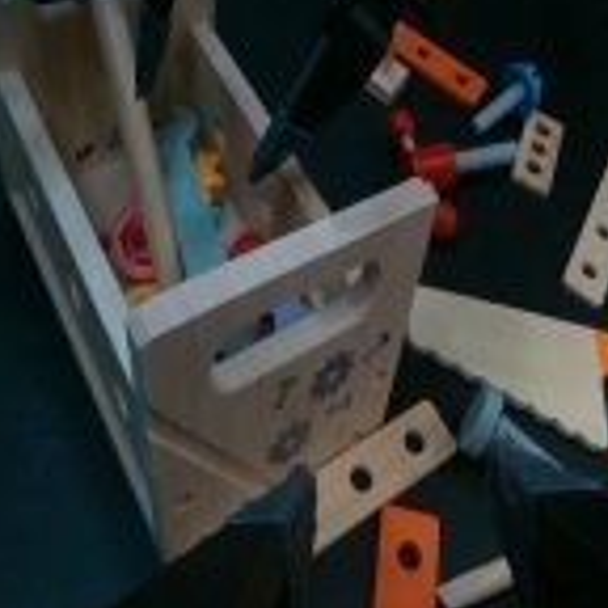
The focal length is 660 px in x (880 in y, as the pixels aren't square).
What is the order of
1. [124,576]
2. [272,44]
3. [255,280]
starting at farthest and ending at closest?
[272,44]
[124,576]
[255,280]

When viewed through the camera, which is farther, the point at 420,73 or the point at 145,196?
the point at 420,73

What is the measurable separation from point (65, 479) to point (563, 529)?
0.855 ft

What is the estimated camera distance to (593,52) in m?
0.53

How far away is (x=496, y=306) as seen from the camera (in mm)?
380

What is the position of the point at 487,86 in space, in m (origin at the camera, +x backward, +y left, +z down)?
(-0.484, -0.135, -0.120)

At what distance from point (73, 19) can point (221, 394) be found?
0.559ft

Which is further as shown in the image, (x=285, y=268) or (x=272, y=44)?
(x=272, y=44)

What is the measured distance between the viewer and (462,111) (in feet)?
1.54

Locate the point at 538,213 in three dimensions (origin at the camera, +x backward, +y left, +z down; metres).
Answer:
(-0.428, -0.155, -0.046)

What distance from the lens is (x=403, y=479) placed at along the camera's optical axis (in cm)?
31.5

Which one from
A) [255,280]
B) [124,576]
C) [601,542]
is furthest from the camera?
[124,576]

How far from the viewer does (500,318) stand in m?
0.38

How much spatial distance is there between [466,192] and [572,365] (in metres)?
0.11

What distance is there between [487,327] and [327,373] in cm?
14.3

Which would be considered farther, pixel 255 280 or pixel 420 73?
pixel 420 73

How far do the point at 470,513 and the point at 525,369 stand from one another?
8.0 centimetres

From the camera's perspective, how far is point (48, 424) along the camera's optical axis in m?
0.32

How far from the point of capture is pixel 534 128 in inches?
18.28

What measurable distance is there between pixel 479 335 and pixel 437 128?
0.446 ft

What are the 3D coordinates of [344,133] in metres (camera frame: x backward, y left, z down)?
(-0.441, -0.027, -0.083)

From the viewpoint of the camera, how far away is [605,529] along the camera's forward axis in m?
0.09

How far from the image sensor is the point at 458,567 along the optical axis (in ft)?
0.99
